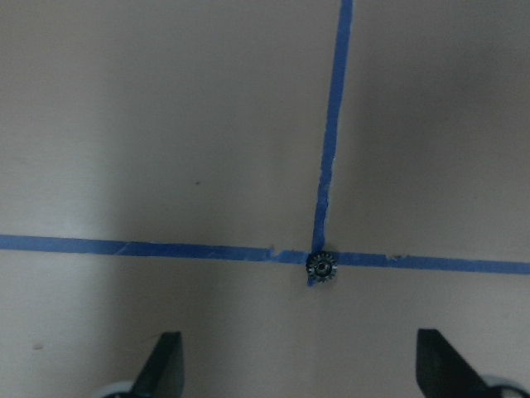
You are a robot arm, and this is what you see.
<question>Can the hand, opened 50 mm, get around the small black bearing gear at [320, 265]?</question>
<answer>Yes</answer>
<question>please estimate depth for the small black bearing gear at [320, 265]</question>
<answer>28.4 cm</answer>
